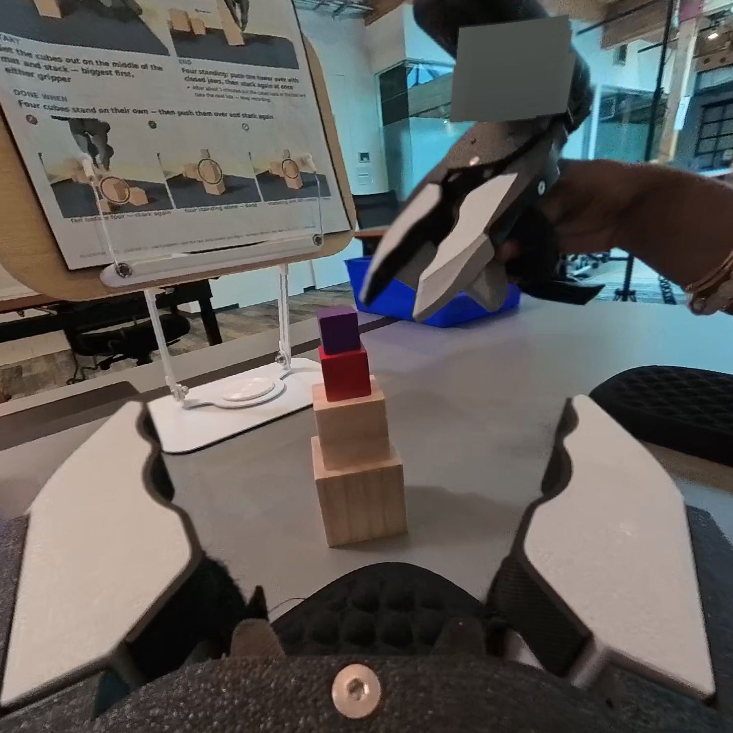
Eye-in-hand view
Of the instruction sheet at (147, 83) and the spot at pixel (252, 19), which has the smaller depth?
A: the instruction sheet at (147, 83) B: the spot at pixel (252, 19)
A: the instruction sheet at (147, 83)
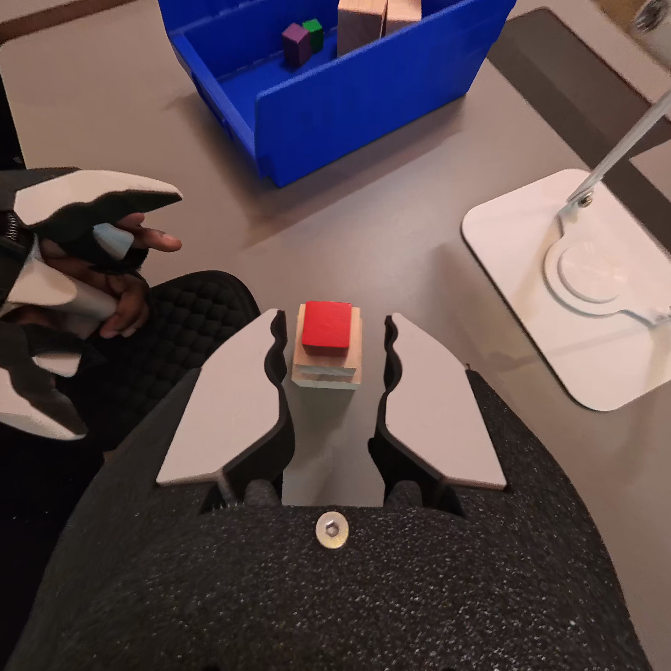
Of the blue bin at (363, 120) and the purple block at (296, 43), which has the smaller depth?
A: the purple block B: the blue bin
B: the blue bin
